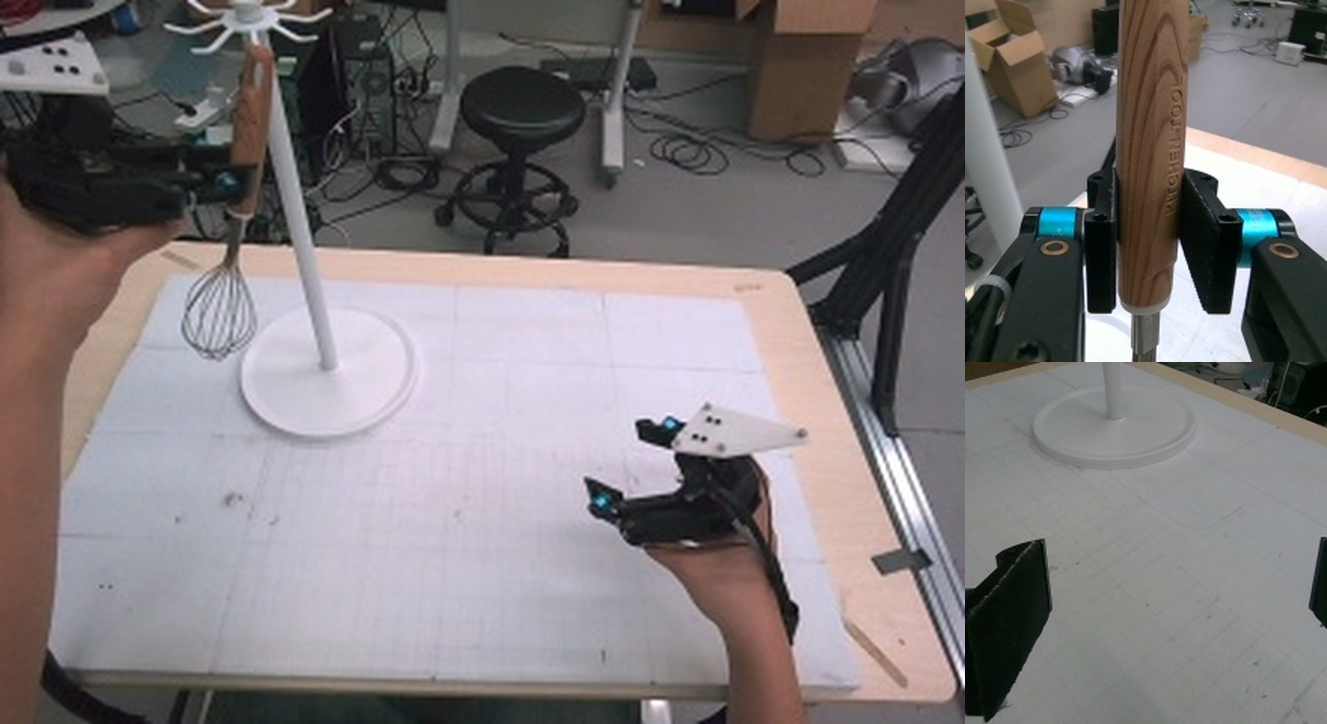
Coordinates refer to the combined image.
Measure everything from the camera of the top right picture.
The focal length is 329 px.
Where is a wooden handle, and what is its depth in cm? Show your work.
Pixel: (1149, 151)
Edges: (1116, 153), (1184, 155)
Apparent size = sqrt((1184 - 1116)^2 + (155 - 153)^2) = 68 px
True size ≈ 2.0 cm
Distance from the camera = focal length * true size / apparent size = 329 * 2.0 / 68 = 9.7 cm
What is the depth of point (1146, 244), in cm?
9.7
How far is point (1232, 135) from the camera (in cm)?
204.7
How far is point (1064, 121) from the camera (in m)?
2.24
